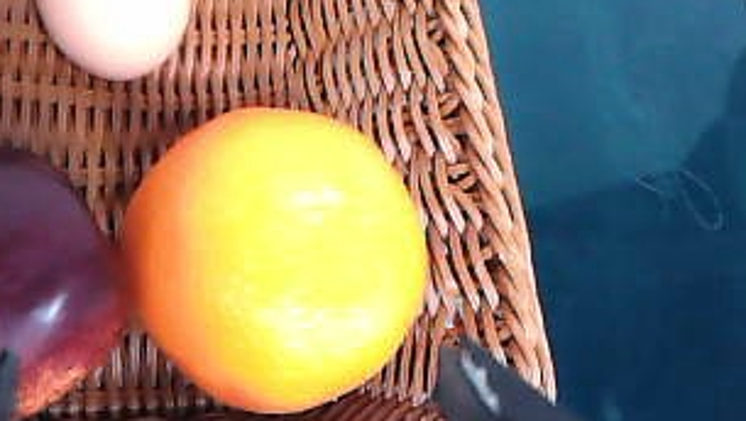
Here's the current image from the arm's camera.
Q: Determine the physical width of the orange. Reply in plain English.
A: The real-world width of the orange is close to 7.3 centimetres.
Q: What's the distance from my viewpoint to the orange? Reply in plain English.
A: The camera sees the orange at a depth of 25.9 centimetres.
